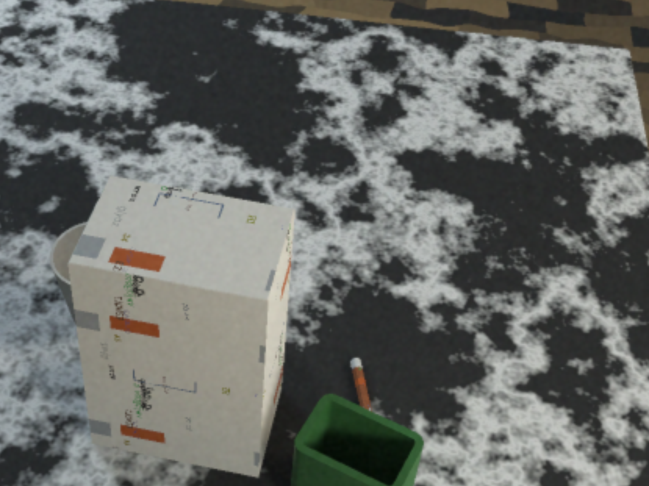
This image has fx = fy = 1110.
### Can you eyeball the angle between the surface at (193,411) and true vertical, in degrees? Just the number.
0

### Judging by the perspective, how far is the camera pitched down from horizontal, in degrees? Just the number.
47

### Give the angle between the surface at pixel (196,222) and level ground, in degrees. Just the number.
0

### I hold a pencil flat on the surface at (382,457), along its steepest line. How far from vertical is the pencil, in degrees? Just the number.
0

